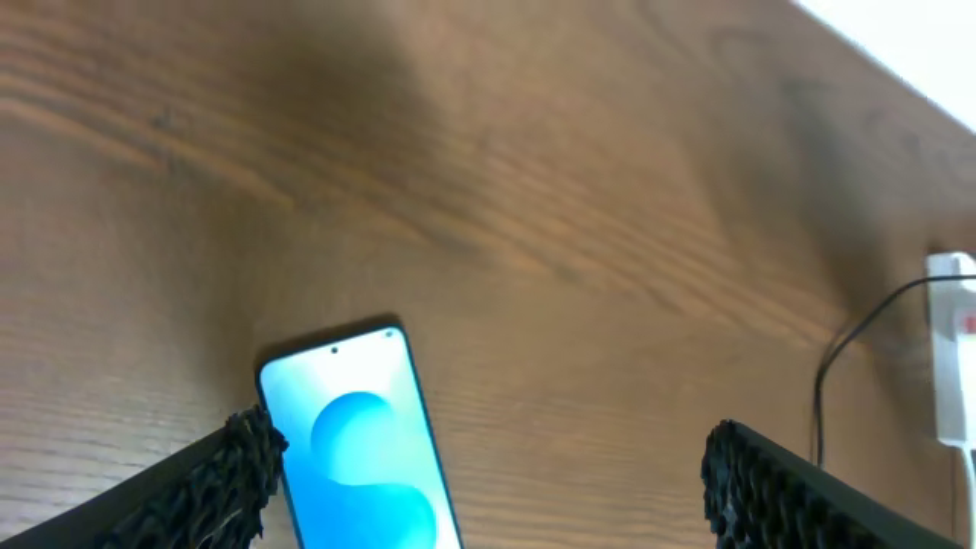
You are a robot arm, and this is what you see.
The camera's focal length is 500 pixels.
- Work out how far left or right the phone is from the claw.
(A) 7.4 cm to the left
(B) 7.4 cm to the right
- A
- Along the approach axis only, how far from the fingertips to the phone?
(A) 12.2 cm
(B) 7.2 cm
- A
